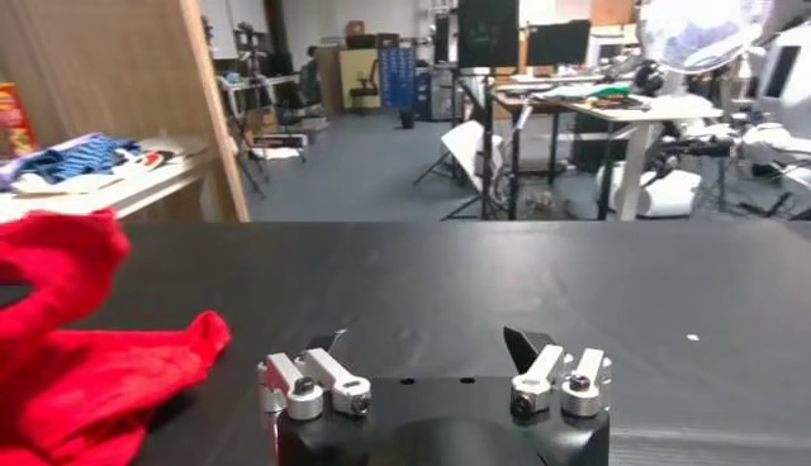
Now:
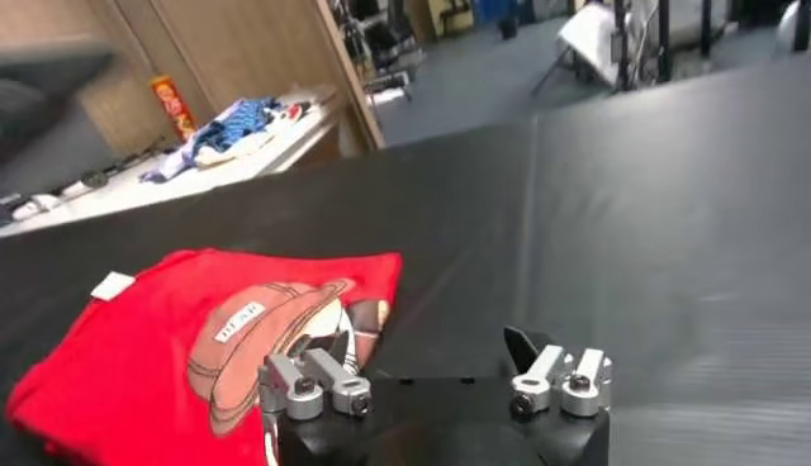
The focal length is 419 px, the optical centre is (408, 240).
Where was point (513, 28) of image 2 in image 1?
[411, 121]
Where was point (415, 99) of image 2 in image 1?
[308, 163]
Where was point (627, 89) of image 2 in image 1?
[486, 200]
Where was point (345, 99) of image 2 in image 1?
[215, 157]
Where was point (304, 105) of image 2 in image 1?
[167, 155]
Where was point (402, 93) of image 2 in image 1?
[297, 154]
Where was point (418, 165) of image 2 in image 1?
[241, 248]
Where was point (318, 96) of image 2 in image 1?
[186, 149]
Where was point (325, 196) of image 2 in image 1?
[138, 261]
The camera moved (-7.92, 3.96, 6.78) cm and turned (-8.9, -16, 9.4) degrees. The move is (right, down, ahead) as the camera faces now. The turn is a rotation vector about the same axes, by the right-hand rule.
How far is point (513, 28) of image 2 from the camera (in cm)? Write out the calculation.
Match in image 1: (411, 121)
Lens distortion: small
With the camera's turn undone = (411, 121) rotated by (8.9, 16, -9.4) degrees = (507, 32)
Disparity in x = 507 - 513 = -6 px, too small to triangulate
Depth by eye ≈ 537.8 cm
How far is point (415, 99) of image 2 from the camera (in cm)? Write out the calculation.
Match in image 1: (308, 163)
Lens distortion: small
With the camera's turn undone = (308, 163) rotated by (8.9, 16, -9.4) degrees = (408, 105)
Disparity in x = 408 - 415 = -7 px, too small to triangulate
Depth by eye ≈ 422.9 cm
